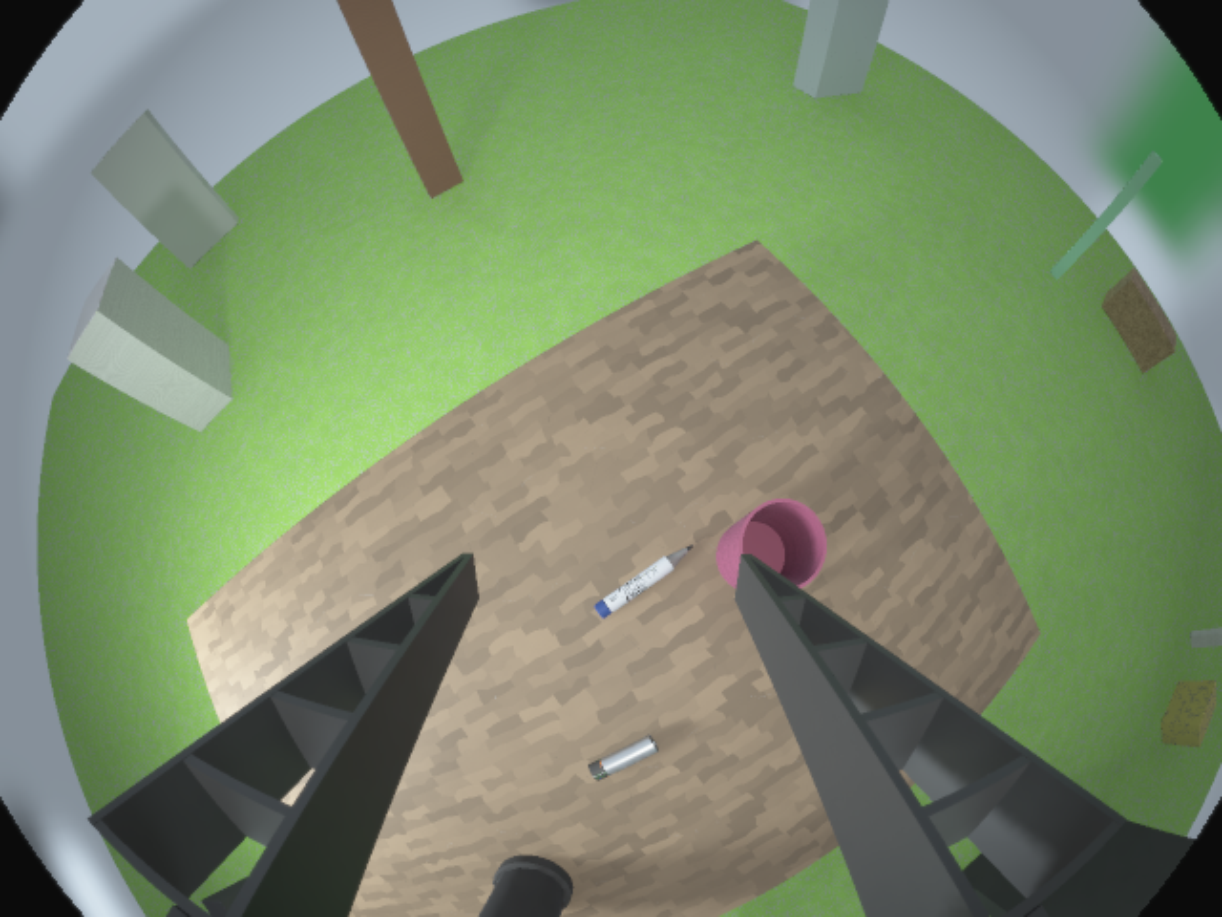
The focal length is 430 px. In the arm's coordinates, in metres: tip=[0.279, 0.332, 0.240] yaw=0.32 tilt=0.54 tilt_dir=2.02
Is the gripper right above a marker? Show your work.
Marker: at (640, 583)
Going straight down, the gripper lands at: (629, 585)
Offset right in the picture ≈ 0.011 m
Offset up in the picture ≈ 0.002 m
Picture right, in the arm's axes = (cos(yaw), sin(yaw)) = (cos(0.32), sin(0.32)) = (0.949, 0.315)
Picture up, in the arm's axes = (-sin(yaw), cos(yaw)) = (-0.315, 0.949)
Move = offset right * picture right + offset up * picture up = 0.011 * (0.949, 0.315) + 0.002 * (-0.315, 0.949) = (0.010, 0.005) m
New position = tip + move = (0.279, 0.332) + (0.010, 0.005) = (0.289, 0.337) m
Length of the move = sqrt(0.010^2 + 0.005^2) = 0.011 m
Lined up (within 0.02 m)? 0.011 < 0.02, so yes
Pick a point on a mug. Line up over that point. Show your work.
Mug: at (776, 541)
Going straight down, the gripper lands at: (629, 585)
Offset right in the picture ≈ 0.153 m
Offset up in the picture ≈ 0.040 m
Picture right, in the arm's axes = (cos(yaw), sin(yaw)) = (cos(0.32), sin(0.32)) = (0.949, 0.315)
Picture up, in the arm's axes = (-sin(yaw), cos(yaw)) = (-0.315, 0.949)
Move = offset right * picture right + offset up * picture up = 0.153 * (0.949, 0.315) + 0.040 * (-0.315, 0.949) = (0.133, 0.086) m
New position = tip + move = (0.279, 0.332) + (0.133, 0.086) = (0.412, 0.418) m
Length of the move = sqrt(0.133^2 + 0.086^2) = 0.158 m
Already lined up (within 0.02 m)? 0.158 >= 0.02, so no
